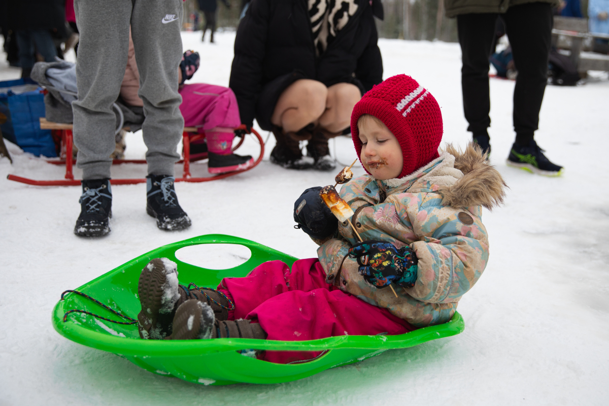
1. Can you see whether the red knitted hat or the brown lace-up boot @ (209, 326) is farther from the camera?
The red knitted hat.
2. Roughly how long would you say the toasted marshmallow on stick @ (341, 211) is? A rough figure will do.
Approx. 0.3 metres.
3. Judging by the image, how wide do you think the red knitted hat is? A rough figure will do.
Approx. 0.2 metres.
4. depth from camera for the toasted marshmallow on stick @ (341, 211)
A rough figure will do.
Approx. 1.3 metres.
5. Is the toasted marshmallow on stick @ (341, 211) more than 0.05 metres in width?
No.
